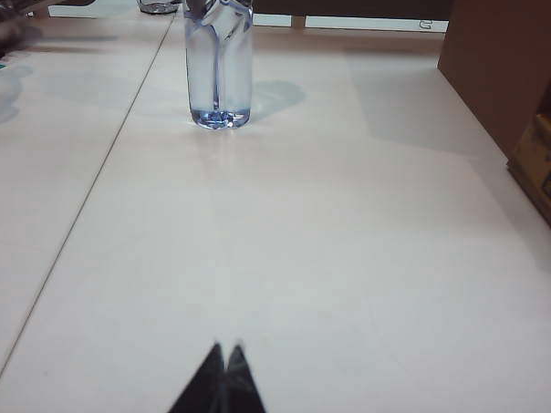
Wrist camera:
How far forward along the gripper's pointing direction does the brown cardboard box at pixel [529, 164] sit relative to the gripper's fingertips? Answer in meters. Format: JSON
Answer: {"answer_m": 0.252}
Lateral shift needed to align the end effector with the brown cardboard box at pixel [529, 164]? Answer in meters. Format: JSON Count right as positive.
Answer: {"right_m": 0.225}
